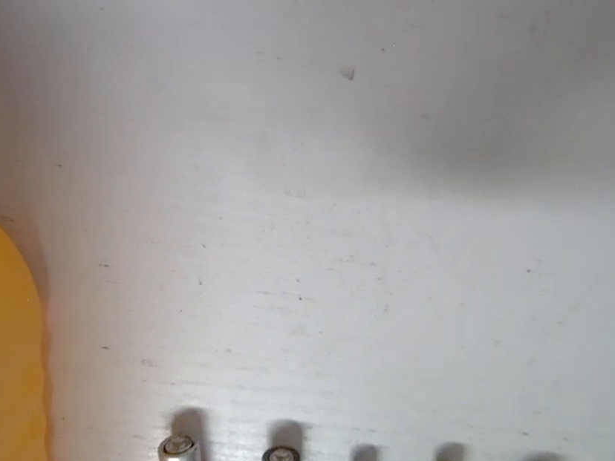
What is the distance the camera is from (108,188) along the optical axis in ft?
0.52

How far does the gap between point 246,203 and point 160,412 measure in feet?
0.25

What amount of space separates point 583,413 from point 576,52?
108 mm

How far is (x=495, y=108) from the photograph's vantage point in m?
0.15

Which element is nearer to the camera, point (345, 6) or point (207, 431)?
point (345, 6)

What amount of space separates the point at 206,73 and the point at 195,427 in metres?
0.11

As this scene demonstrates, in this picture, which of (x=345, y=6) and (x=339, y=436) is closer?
(x=345, y=6)

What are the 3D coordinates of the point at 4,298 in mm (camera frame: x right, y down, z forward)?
(-86, 18, 138)

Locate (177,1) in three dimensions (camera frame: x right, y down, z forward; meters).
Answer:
(-0.038, -0.062, 0.151)

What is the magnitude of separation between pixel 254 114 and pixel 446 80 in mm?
58

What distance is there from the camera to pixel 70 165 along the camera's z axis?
6.24 inches

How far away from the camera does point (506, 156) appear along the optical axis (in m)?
0.15

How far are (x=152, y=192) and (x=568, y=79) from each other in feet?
0.43

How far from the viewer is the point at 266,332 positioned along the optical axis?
0.542 ft

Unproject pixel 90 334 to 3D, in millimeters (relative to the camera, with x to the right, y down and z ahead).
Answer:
(-74, 33, 167)

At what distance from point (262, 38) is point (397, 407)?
11.9cm

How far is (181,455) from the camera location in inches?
6.35

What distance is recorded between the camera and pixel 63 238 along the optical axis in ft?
0.53

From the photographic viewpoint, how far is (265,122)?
6.10 inches

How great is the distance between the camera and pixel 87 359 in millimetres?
168
